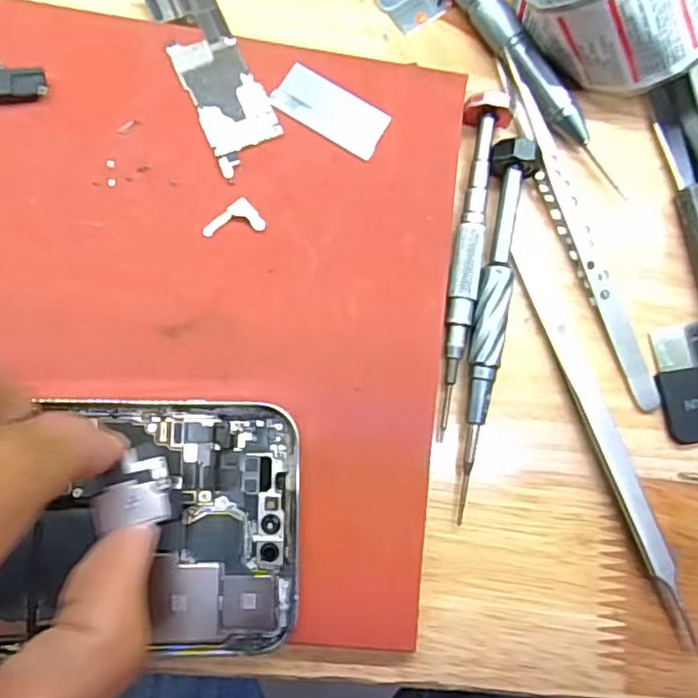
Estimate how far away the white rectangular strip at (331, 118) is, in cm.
22.0
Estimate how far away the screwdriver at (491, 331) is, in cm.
21.5
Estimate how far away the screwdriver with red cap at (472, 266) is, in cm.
21.6
